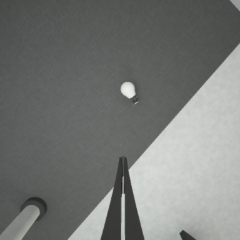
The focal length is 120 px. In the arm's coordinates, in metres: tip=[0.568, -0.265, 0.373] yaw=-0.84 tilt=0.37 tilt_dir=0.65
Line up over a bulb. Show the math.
Bulb: pixel (129, 91)
Going straight down, the gripper lands at: (121, 121)
Offset right in the picture ≈ 0.028 m
Offset up in the picture ≈ 0.104 m
Picture right, in the arm's axes = (cos(yaw), sin(yaw)) = (cos(-0.84), sin(-0.84)) = (0.667, -0.745)
Picture up, in the arm's axes = (-sin(yaw), cos(yaw)) = (0.745, 0.667)
Move = offset right × picture right + offset up × picture up = 0.028 × (0.667, -0.745) + 0.104 × (0.745, 0.667) = (0.096, 0.049) m
Goal = tip + move = (0.568, -0.265) + (0.096, 0.049) = (0.664, -0.216) m
Length of the move = √(0.096² + 0.049²) = 0.108 m
Lined up to begin with (within 0.02 m)? 0.108 ≥ 0.02, so no
